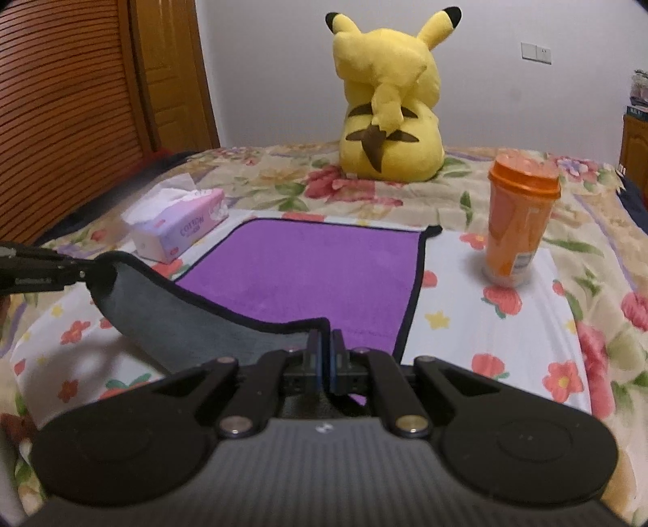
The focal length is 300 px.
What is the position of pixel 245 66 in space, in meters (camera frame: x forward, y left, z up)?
(1.477, 0.491, 1.212)

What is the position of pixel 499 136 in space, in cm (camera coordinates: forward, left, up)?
(125.3, -89.4, 66.7)

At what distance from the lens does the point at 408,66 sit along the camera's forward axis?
455 millimetres

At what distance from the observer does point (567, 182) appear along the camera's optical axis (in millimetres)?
558

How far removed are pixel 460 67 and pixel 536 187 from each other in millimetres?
1363

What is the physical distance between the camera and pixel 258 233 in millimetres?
436

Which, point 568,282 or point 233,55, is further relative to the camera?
point 233,55

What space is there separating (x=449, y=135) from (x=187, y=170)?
1.26 m

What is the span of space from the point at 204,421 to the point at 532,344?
0.28 m

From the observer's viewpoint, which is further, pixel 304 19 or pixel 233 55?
pixel 233 55

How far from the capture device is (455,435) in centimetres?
4.9

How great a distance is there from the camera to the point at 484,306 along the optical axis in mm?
273

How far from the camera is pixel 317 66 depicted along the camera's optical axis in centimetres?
137.1

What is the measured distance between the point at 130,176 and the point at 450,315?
36.70 inches

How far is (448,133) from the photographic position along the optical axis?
1.36m

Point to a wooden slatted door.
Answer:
(73,100)

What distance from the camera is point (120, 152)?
733mm
